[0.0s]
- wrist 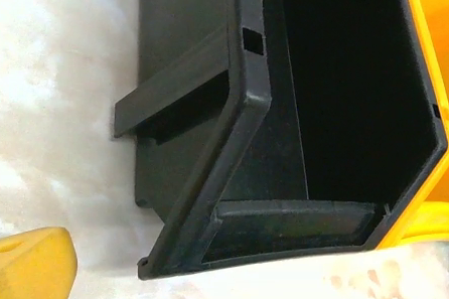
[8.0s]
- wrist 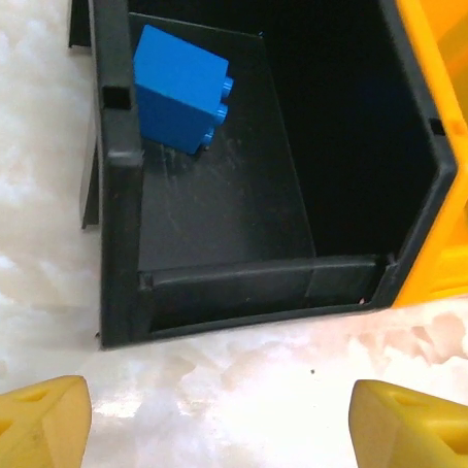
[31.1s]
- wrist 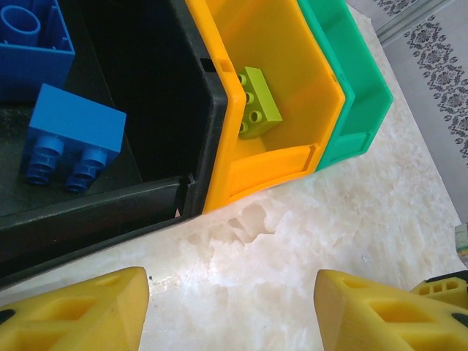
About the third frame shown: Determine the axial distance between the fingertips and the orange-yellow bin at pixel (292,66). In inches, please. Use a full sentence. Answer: The gripper's remaining advance to be level with the orange-yellow bin at pixel (292,66) is 6.6 inches.
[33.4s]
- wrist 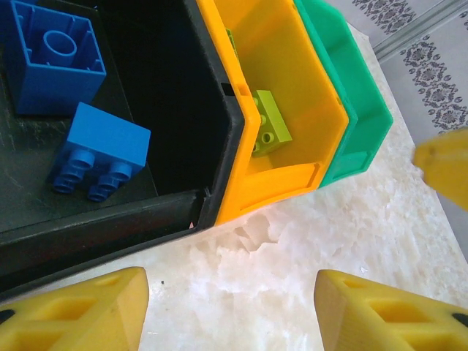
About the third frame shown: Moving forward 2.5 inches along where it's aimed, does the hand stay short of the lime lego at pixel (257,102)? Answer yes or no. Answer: yes
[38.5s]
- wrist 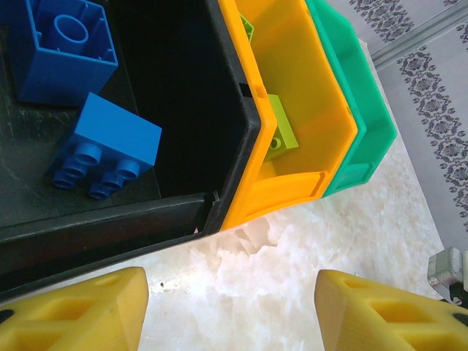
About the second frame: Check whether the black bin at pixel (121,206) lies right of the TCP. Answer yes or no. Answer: no
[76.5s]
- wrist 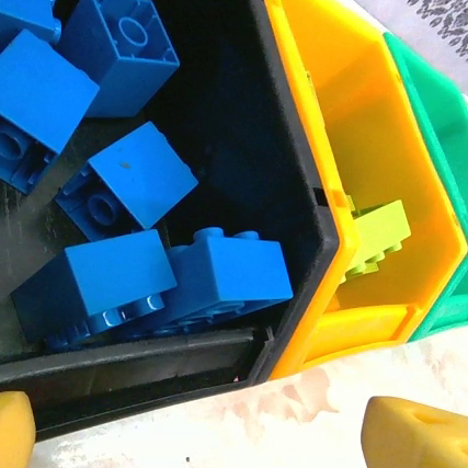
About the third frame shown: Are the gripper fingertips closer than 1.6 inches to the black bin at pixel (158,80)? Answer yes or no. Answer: no
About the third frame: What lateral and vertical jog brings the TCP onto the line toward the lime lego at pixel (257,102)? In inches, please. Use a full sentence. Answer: In the wrist camera view, aligning the jaws with the lime lego at pixel (257,102) takes a move of 0.8 inches to the right and 1.1 inches up.
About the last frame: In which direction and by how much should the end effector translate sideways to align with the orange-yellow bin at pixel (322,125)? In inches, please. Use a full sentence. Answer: The off-center distance of the orange-yellow bin at pixel (322,125) from the gripper centerline is 1.8 inches to the right.
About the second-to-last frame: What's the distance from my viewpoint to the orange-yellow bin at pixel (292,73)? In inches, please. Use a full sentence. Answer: In camera coordinates, the orange-yellow bin at pixel (292,73) has a depth of 9.4 inches.
